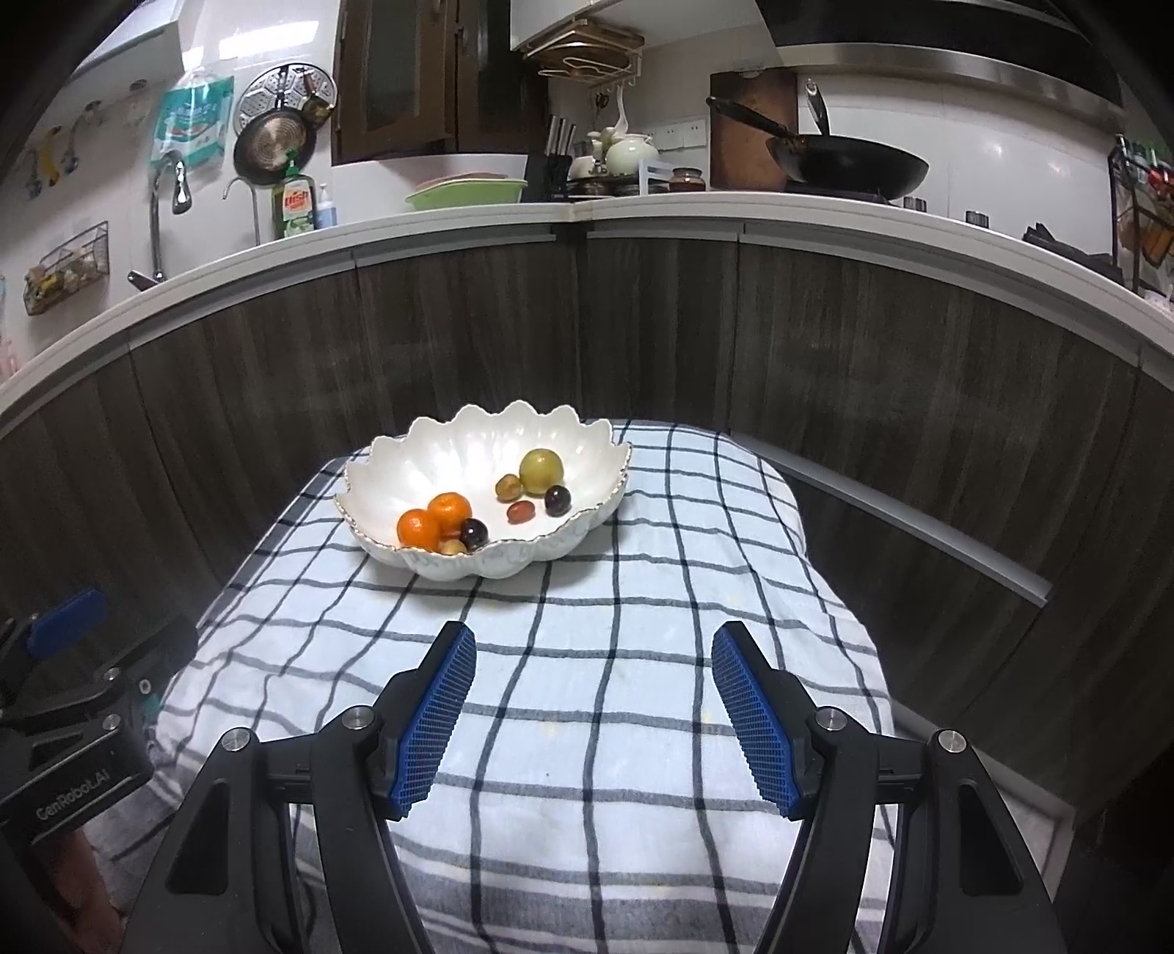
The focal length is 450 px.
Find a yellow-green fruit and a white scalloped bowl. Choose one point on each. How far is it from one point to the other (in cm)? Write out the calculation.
Yellow-green fruit: pixel (540, 472), depth: about 44.9 cm
White scalloped bowl: pixel (462, 455), depth: about 51.1 cm
Gap across the image: about 10.3 cm
Depth gap = 51.1 - 44.9 = 6.2 cm
Distance = sqrt(gap across the image^2 + depth gap^2) = sqrt(10.3^2 + 6.2^2) = 12.0 cm
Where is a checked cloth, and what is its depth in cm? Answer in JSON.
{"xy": [593, 809], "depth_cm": 20.4}
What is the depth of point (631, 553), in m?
0.394
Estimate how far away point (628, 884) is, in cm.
16.4
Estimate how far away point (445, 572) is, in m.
0.318
